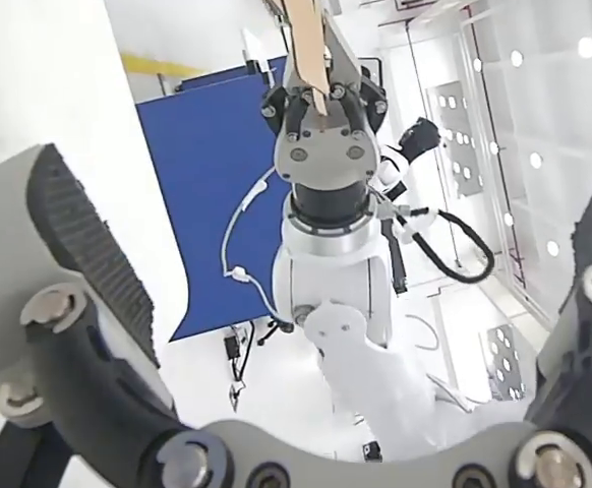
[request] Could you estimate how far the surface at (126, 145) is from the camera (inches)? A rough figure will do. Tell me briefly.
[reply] 23 in.
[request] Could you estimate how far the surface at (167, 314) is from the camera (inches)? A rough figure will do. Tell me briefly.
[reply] Roughly 24 in.
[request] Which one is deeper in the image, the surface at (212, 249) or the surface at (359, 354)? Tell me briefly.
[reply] The surface at (212, 249) is further away.
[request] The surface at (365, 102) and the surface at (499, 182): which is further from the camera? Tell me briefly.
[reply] The surface at (499, 182) lies farther out.
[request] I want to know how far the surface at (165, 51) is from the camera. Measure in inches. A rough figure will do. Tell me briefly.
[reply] That's 121 in.
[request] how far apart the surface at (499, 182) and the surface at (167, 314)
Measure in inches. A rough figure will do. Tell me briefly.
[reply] Around 266 in, point to point.
